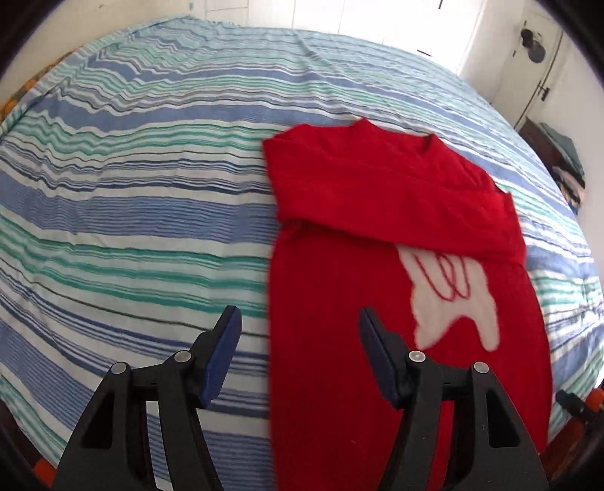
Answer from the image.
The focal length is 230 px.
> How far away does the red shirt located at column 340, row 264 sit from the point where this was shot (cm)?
21.0cm.
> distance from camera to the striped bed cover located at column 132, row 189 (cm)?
23.2cm.
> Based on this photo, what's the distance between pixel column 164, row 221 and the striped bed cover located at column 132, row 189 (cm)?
8.3cm.
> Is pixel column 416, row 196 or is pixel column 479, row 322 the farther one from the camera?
Pixel column 416, row 196.
